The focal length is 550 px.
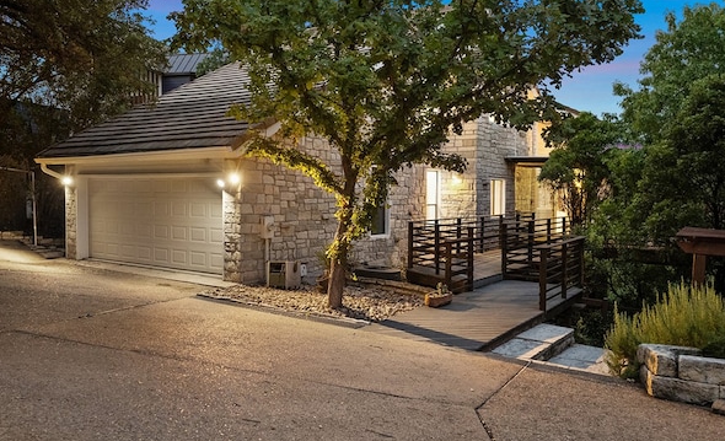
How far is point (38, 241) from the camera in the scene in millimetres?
15042

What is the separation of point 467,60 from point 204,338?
4725 mm

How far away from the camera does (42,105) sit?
16909mm

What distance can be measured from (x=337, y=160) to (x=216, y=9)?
5.97m

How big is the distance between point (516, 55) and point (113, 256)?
10.0m

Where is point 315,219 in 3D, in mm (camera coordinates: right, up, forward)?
(-994, 26, 11671)

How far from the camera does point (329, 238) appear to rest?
12085 mm

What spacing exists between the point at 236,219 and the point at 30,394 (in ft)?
19.6

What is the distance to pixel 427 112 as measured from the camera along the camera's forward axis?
804cm

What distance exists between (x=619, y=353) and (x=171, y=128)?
30.7ft

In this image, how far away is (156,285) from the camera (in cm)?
999

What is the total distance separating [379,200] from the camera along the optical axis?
780cm

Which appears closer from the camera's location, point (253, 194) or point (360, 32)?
point (360, 32)

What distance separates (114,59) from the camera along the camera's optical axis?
10120mm

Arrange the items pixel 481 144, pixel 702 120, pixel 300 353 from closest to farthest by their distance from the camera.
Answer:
pixel 300 353
pixel 702 120
pixel 481 144

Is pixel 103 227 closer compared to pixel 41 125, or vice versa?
pixel 103 227

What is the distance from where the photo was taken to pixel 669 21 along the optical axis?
544 inches

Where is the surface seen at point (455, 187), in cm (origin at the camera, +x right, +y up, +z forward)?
(278, 99, 1652)

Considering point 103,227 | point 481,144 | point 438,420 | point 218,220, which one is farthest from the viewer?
point 481,144

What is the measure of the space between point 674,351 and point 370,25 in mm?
4570

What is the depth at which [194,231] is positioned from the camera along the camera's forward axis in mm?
11108

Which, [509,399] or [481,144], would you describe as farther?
[481,144]

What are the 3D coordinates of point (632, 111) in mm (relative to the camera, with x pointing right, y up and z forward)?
(6392, 2591, 12993)
